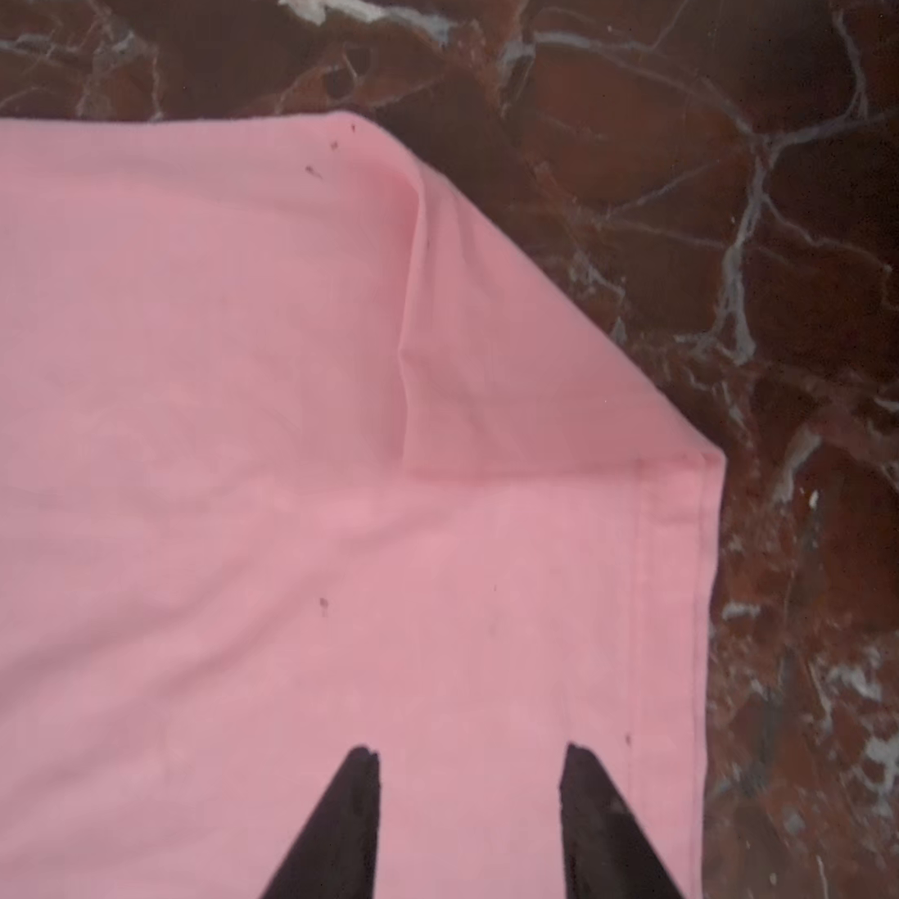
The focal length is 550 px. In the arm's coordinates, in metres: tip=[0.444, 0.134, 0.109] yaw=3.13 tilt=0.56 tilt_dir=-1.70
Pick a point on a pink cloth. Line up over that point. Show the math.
Pink cloth: pixel (191, 482)
Where the gripper would land: (437, 640)
Error right in the image ≈ -0.083 m
Error up in the image ≈ 0.051 m
Image right, in the arm's axes = (cos(yaw), sin(yaw)) = (cos(3.13), sin(3.13)) = (-1.000, 0.012)
Image up, in the arm's axes = (-sin(yaw), cos(yaw)) = (-0.012, -1.000)
Move = error right × image right + error up × image up = -0.083 × (-1.000, 0.012) + 0.051 × (-0.012, -1.000) = (0.082, -0.052) m
New position = tip + move = (0.444, 0.134) + (0.082, -0.052) = (0.526, 0.082) m
Length of the move = √(0.082² + (-0.052)²) = 0.097 m
Lined up before moving (within 0.02 m)? 0.097 ≥ 0.02, so no
